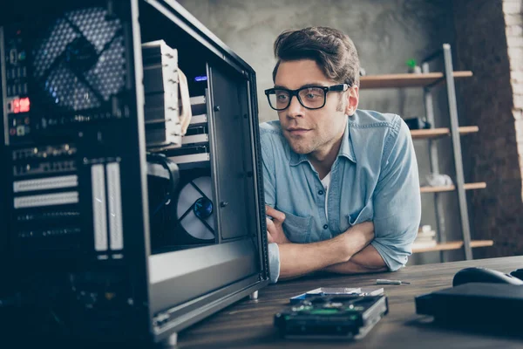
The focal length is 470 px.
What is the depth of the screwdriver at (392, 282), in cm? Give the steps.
Edge pixels: (375, 282), (410, 282)
Actual size across the view ≈ 6.7 cm
Size in the image = 410 − 375 = 35 px
Distance = focal length × actual size ÷ size in the image = 470 × 6.7 ÷ 35 = 90.0 cm
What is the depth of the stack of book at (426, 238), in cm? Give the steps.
Edge pixels: (424, 224), (424, 247)
Actual size across the view ≈ 15.7 cm
Size in the image = 247 − 224 = 23 px
Distance = focal length × actual size ÷ size in the image = 470 × 15.7 ÷ 23 = 320.8 cm
